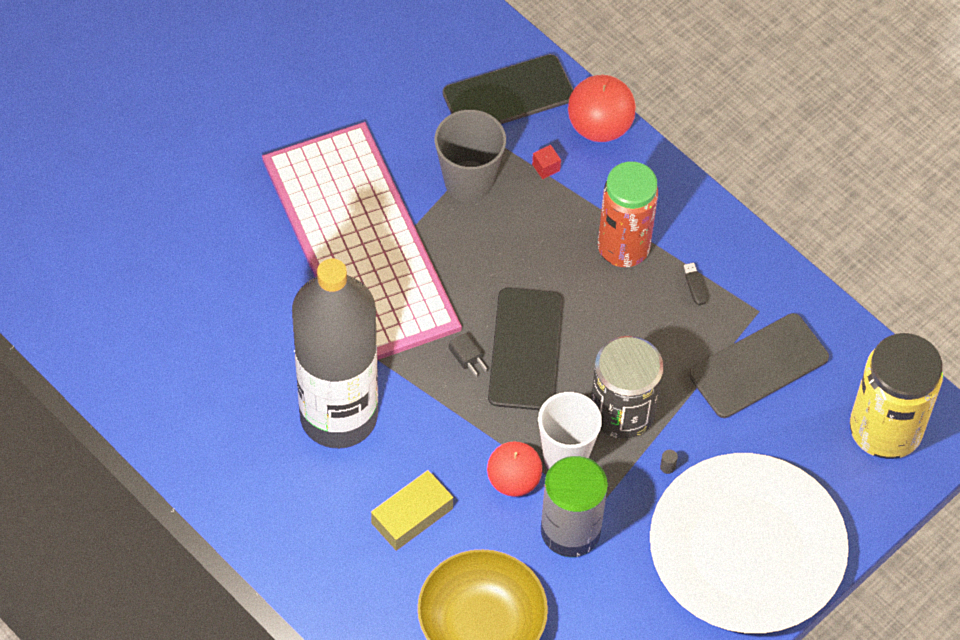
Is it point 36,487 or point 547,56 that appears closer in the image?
point 36,487

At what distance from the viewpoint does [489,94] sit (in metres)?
3.251

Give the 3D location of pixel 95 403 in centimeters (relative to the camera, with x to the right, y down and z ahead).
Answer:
(-43.0, 9.3, 303.9)

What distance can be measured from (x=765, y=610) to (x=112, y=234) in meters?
0.872

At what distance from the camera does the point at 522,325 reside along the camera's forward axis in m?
3.092

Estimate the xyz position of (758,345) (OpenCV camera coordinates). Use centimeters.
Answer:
(31.7, 2.9, 308.6)

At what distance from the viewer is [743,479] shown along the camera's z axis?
299.9 centimetres

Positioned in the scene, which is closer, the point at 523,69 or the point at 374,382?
the point at 374,382

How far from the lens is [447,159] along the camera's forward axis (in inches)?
122.29

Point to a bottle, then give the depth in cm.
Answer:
(336, 357), 283.8 cm

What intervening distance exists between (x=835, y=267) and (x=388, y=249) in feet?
3.429

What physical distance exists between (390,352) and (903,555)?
3.276 ft

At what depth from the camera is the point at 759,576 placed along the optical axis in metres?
2.948

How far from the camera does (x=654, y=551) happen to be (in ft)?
9.655

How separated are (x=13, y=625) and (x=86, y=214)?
0.717 meters

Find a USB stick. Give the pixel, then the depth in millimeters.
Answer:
[695, 284], 3123 millimeters

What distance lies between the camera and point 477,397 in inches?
120.21

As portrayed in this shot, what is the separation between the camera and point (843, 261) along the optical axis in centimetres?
397.2
